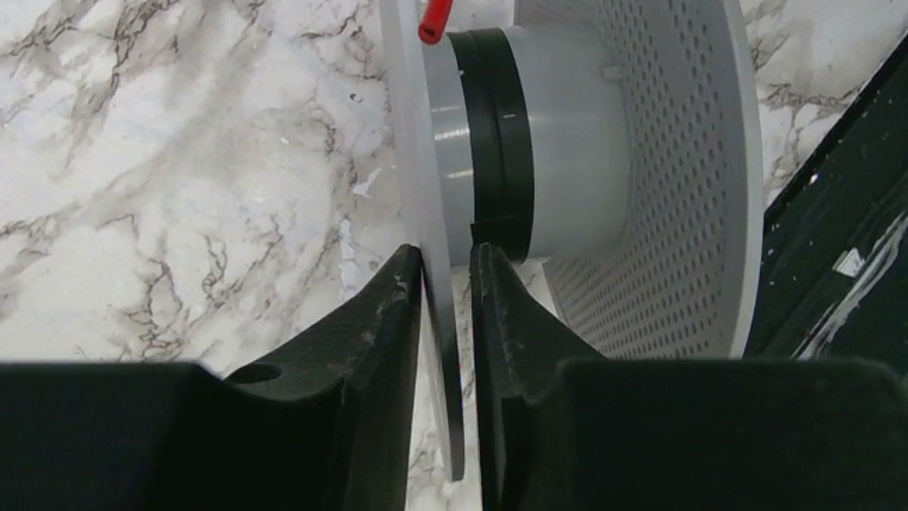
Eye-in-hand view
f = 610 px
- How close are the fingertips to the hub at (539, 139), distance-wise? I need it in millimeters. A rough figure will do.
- about 46mm
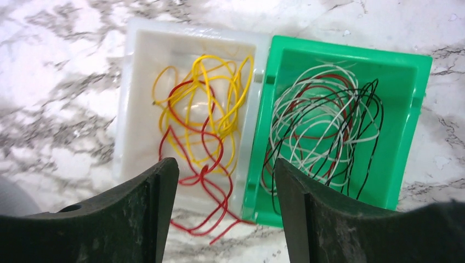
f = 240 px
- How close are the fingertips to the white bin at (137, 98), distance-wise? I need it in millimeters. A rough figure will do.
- about 113mm
